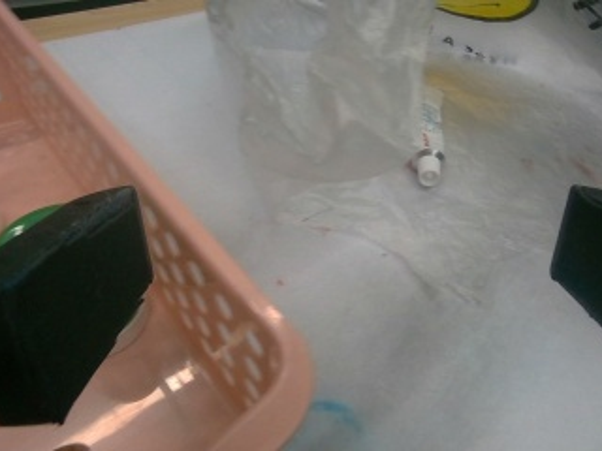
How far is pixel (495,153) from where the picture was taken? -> 29.4 centimeters from the camera.
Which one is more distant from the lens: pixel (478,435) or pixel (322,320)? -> Pixel (322,320), by depth.
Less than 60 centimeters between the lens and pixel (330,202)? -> Yes.
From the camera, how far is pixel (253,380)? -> Pixel (253,380) sits about 13.2 centimeters away.
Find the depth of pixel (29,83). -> Somewhere near 22.4 centimeters.
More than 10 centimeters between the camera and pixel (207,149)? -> Yes.
